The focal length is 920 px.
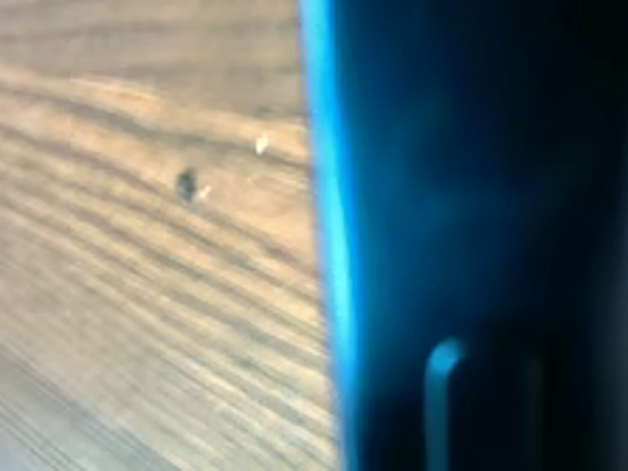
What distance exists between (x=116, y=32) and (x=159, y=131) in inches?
0.80

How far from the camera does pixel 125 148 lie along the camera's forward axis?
0.18 m

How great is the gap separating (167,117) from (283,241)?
0.118 feet

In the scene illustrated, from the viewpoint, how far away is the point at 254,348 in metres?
0.16

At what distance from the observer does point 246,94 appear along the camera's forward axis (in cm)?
14.8

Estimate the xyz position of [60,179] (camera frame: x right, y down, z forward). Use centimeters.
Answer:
(-5.1, -1.1, 20.7)

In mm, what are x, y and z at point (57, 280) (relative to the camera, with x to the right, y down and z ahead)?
(-54, 11, 217)

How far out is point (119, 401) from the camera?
20.3 centimetres

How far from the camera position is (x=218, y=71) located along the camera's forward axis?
0.505 ft

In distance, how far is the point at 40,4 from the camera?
0.20 metres

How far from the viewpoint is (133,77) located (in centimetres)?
17.6

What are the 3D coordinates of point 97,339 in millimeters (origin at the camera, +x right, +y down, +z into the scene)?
(-44, 23, 206)

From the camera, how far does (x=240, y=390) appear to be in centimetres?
16.4

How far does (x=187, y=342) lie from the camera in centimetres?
17.6

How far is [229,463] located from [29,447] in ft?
0.32
